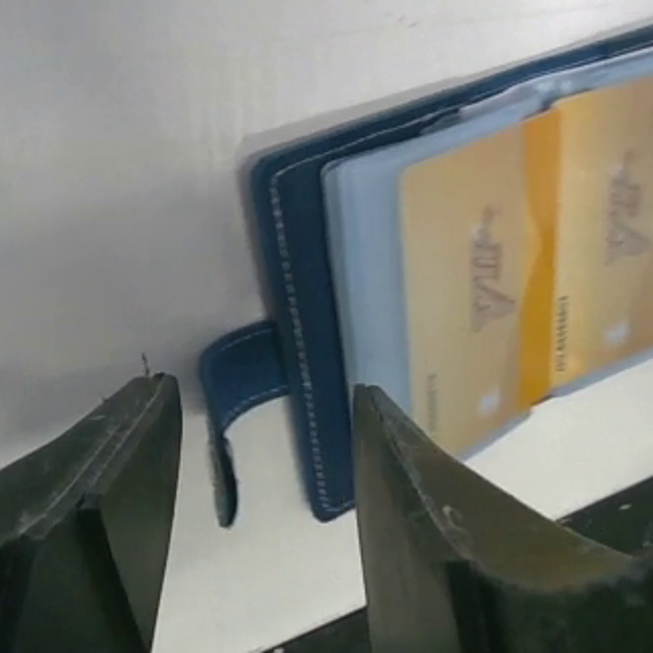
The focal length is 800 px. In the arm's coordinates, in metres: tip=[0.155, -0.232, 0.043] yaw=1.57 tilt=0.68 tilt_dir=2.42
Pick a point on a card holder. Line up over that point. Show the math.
Card holder: at (282, 355)
Spot straight below the gripper: (193, 322)
Offset right in the picture ≈ 0.020 m
Offset up in the picture ≈ -0.011 m
Picture right, in the arm's axes = (cos(yaw), sin(yaw)) = (cos(1.57), sin(1.57)) = (0.001, 1.000)
Picture up, in the arm's axes = (-sin(yaw), cos(yaw)) = (-1.000, 0.001)
Move = offset right × picture right + offset up × picture up = 0.020 × (0.001, 1.000) + (-0.011) × (-1.000, 0.001) = (0.011, 0.020) m
Goal = tip + move = (0.155, -0.232) + (0.011, 0.020) = (0.166, -0.212) m
Length of the move = √(0.011² + 0.020²) = 0.023 m
Lined up to begin with (within 0.02 m)? 0.023 ≥ 0.02, so no
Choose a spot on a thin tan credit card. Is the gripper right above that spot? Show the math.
Thin tan credit card: at (467, 228)
Spot straight below the gripper: (193, 322)
Offset right in the picture ≈ 0.066 m
Offset up in the picture ≈ 0.016 m
Picture right, in the arm's axes = (cos(yaw), sin(yaw)) = (cos(1.57), sin(1.57)) = (0.001, 1.000)
Picture up, in the arm's axes = (-sin(yaw), cos(yaw)) = (-1.000, 0.001)
Move = offset right × picture right + offset up × picture up = 0.066 × (0.001, 1.000) + 0.016 × (-1.000, 0.001) = (-0.016, 0.066) m
Goal = tip + move = (0.155, -0.232) + (-0.016, 0.066) = (0.139, -0.166) m
Length of the move = √((-0.016)² + 0.066²) = 0.068 m
Lined up (within 0.02 m)? 0.068 ≥ 0.02, so no
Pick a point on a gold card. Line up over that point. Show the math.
Gold card: at (629, 136)
Spot straight below the gripper: (193, 322)
Offset right in the picture ≈ 0.120 m
Offset up in the picture ≈ 0.032 m
Picture right, in the arm's axes = (cos(yaw), sin(yaw)) = (cos(1.57), sin(1.57)) = (0.001, 1.000)
Picture up, in the arm's axes = (-sin(yaw), cos(yaw)) = (-1.000, 0.001)
Move = offset right × picture right + offset up × picture up = 0.120 × (0.001, 1.000) + 0.032 × (-1.000, 0.001) = (-0.032, 0.120) m
Goal = tip + move = (0.155, -0.232) + (-0.032, 0.120) = (0.123, -0.112) m
Length of the move = √((-0.032)² + 0.120²) = 0.124 m
Lined up to begin with (within 0.02 m)? 0.124 ≥ 0.02, so no
